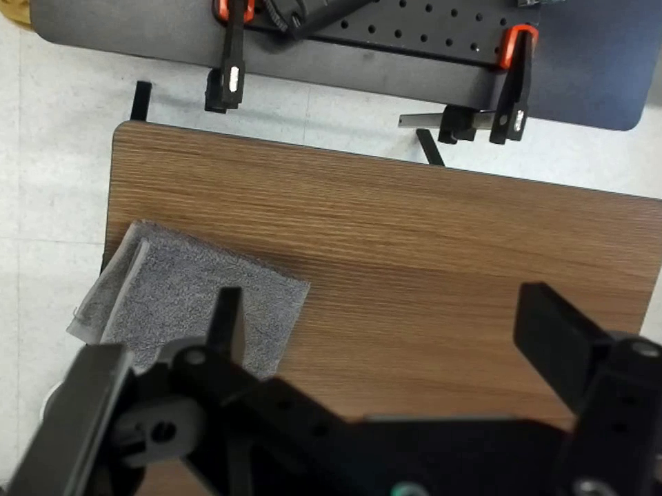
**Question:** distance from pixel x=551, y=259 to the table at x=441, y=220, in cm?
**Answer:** 14.0 cm

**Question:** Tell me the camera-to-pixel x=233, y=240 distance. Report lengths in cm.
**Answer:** 47.7 cm

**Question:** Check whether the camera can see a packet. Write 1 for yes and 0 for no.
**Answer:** 0

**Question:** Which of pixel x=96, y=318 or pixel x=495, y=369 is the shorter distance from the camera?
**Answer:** Pixel x=96, y=318

